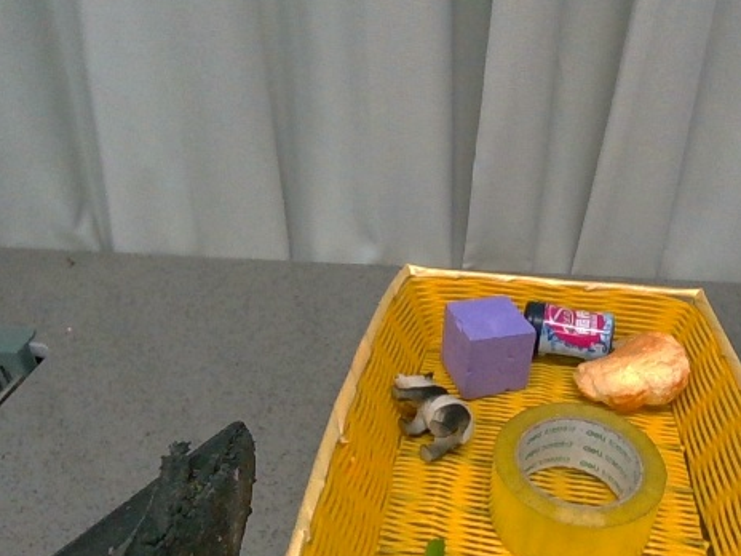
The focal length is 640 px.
quick one: does the tape have to move left or right to line up with the gripper?
Options: left | right
=> left
Along the image's horizontal axis, which side of the bread roll do the jaws fall on?
Options: left | right
=> left
